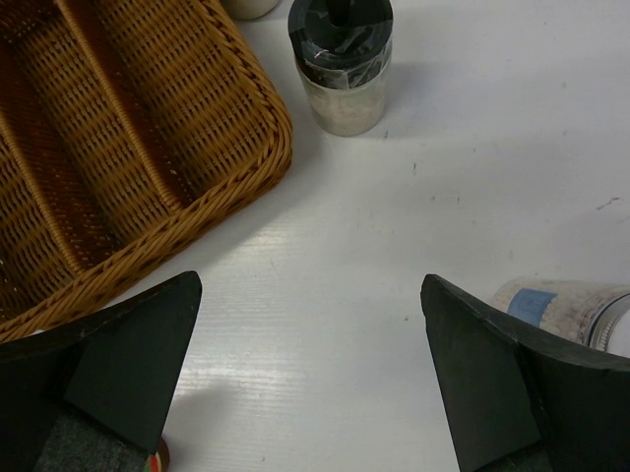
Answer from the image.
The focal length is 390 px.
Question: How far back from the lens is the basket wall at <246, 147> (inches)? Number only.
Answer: 12.8

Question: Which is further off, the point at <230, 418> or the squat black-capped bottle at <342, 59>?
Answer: point at <230, 418>

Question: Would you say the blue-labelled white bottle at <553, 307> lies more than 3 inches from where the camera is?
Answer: Yes

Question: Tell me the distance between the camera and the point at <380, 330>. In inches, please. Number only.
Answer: 12.2

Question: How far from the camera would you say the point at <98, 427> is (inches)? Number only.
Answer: 3.4

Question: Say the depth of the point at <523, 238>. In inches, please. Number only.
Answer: 11.9

